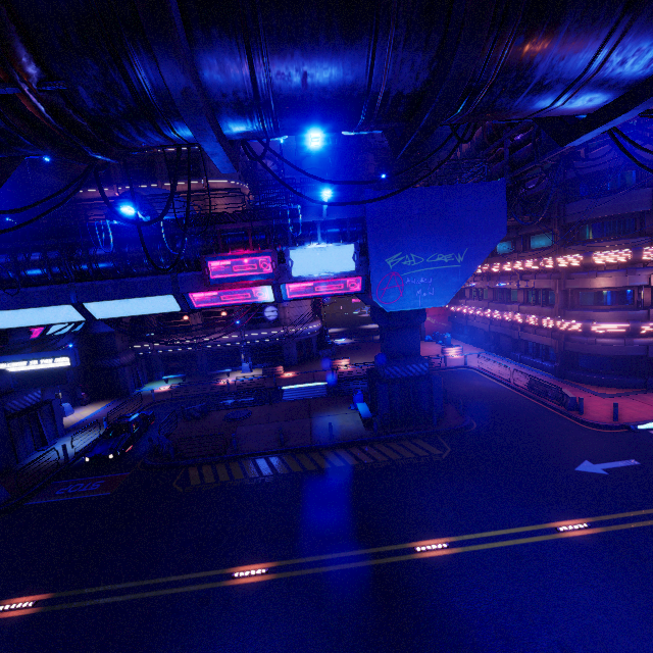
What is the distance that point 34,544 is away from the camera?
1330cm

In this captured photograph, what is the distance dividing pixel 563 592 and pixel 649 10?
42.6ft

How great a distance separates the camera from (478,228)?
16.9 m

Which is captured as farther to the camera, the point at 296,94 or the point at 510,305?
the point at 510,305

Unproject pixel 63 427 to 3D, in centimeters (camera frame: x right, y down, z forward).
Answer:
(-1927, 737, 2395)

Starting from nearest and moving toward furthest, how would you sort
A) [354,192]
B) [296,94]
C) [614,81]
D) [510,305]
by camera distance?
[296,94]
[614,81]
[510,305]
[354,192]

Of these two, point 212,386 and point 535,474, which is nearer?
point 535,474

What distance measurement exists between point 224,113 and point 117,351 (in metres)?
37.3

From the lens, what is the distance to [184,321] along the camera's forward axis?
37344 millimetres

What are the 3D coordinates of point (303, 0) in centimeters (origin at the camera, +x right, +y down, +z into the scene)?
(-12, -168, 168)

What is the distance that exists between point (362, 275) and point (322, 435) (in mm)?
9952

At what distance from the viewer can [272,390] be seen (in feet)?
99.3

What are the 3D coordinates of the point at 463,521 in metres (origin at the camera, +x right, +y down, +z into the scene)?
(5.16, 7.35, 12.28)

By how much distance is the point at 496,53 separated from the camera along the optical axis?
1.98 meters

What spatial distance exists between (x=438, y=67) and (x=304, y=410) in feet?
77.5

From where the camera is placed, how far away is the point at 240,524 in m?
13.3

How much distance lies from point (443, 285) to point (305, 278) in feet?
23.7

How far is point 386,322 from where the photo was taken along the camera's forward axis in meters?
20.2

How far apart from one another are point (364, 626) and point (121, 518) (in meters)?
11.4

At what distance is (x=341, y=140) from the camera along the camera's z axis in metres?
28.6

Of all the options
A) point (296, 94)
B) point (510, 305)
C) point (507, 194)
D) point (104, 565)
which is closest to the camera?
point (296, 94)

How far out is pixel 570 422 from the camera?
18.9m
